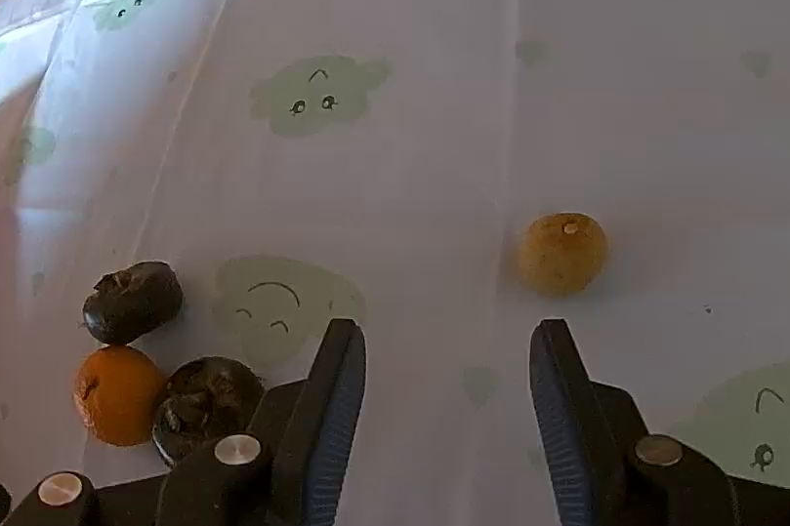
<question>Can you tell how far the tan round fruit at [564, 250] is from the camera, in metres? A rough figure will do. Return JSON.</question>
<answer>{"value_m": 0.18}</answer>
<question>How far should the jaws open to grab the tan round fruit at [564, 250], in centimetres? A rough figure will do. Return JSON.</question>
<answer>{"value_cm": 3}</answer>
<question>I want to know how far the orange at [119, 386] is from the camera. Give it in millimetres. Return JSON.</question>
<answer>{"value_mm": 185}</answer>
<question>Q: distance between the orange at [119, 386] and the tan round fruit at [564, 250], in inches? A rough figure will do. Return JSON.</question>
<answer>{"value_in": 6}</answer>
